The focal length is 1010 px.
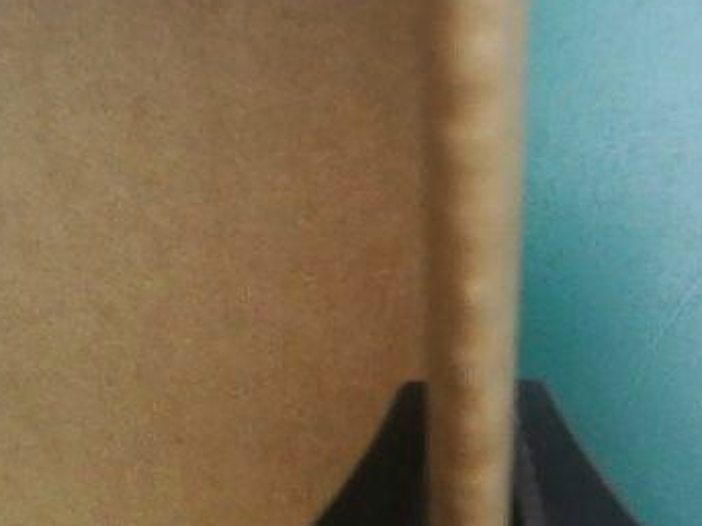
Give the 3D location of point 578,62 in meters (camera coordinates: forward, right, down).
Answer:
(0.330, 0.076, -0.067)

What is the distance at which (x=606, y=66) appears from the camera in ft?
1.073

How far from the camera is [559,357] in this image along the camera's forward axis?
316 millimetres

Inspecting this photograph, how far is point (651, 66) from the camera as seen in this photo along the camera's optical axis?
322 mm

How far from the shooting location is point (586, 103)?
327mm

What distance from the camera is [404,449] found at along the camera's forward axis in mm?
102

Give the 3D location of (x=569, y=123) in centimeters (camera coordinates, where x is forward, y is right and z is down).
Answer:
(32.8, 7.2, -4.6)

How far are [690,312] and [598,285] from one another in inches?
1.16

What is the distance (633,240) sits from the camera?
0.315m

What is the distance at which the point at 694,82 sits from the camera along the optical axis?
1.041 ft

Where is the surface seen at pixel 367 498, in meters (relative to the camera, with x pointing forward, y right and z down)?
(0.093, 0.002, 0.021)

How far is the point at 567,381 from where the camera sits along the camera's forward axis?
31.4 cm

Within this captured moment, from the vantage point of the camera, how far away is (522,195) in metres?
0.328

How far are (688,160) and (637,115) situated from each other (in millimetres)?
23
